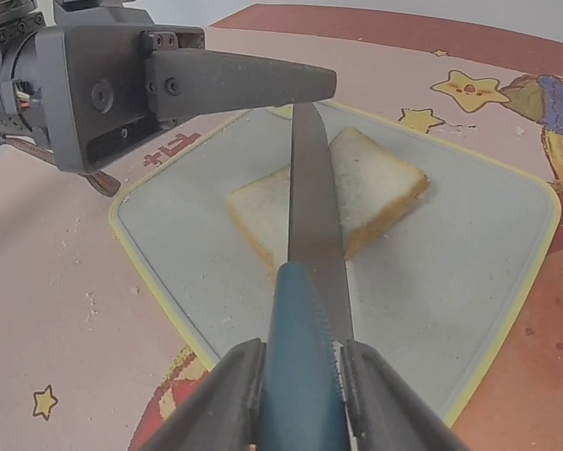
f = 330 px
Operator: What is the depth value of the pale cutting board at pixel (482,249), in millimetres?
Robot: ~148 millimetres
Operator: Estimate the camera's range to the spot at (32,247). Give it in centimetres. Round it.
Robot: ~25 centimetres
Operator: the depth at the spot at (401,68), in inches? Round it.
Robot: ~11 inches
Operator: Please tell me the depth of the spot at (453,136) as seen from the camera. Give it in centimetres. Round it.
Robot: ~21 centimetres
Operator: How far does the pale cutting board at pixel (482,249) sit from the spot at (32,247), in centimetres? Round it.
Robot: ~33 centimetres
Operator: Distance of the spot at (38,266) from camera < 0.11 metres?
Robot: no
